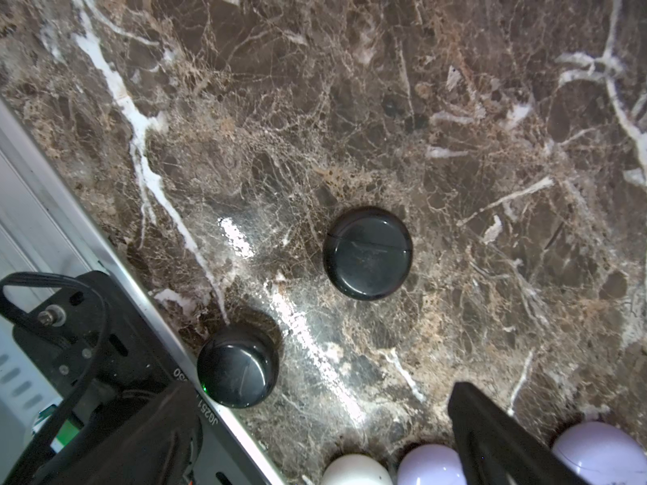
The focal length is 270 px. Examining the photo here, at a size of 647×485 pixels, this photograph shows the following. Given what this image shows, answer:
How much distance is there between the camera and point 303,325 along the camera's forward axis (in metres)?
0.172

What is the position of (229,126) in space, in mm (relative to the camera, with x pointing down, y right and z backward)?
(-61, -52, -151)

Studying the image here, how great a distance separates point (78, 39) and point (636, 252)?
1.088 feet

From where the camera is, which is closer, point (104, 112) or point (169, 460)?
point (169, 460)

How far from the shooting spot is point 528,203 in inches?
6.09

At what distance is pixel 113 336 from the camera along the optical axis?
0.542 feet

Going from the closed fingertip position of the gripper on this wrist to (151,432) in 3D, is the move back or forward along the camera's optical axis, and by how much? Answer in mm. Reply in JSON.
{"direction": "back", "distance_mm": 23}

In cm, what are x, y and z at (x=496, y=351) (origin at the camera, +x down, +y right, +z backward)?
(6.4, 10.9, -17.2)

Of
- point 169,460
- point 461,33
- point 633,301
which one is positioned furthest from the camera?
point 633,301

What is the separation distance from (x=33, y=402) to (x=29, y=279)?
77 millimetres

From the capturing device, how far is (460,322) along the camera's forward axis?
16.9 centimetres

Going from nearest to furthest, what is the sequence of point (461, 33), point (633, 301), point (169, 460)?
point (169, 460), point (461, 33), point (633, 301)

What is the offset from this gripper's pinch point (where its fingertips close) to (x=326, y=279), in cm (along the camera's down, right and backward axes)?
(-2.9, 0.3, -7.1)

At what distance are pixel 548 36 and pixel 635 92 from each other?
5.5 centimetres

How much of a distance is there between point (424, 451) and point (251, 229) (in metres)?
0.173

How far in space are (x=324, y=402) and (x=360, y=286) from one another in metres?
0.088

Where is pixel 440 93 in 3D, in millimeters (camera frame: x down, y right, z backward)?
(-75, 62, -145)

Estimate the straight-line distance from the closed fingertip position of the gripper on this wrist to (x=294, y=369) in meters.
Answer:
0.089

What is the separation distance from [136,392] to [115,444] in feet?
0.434

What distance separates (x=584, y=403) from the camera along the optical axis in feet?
0.580

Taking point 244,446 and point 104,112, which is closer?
point 104,112

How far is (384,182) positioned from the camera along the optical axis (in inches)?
6.10

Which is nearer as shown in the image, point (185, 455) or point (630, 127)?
point (185, 455)

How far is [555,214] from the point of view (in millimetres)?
156

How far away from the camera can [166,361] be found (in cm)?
17.3

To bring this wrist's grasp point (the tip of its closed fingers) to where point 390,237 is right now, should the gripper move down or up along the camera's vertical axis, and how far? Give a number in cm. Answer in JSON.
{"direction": "up", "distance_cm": 5.2}

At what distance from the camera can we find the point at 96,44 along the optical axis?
145 millimetres
